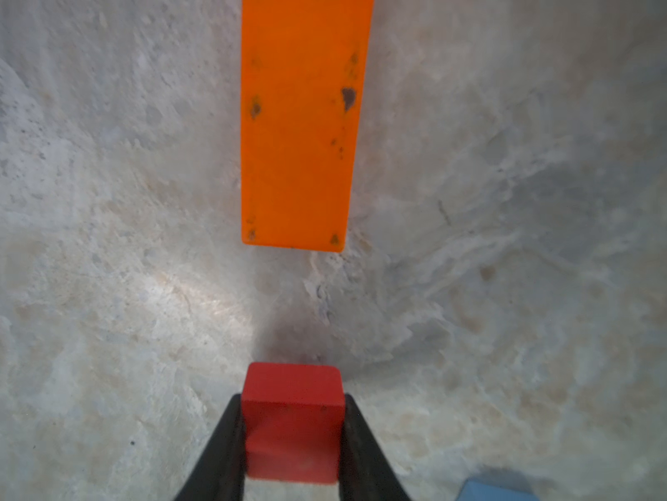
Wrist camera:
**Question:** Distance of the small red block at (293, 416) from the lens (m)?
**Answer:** About 0.079 m.

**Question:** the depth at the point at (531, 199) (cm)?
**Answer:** About 9.2 cm.

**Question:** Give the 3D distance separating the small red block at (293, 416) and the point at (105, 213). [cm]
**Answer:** About 8.6 cm.

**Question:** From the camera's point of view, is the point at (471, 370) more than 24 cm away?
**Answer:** No.

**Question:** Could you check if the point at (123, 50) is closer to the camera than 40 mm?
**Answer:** No.

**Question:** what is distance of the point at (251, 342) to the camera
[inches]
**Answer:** About 4.0 in.

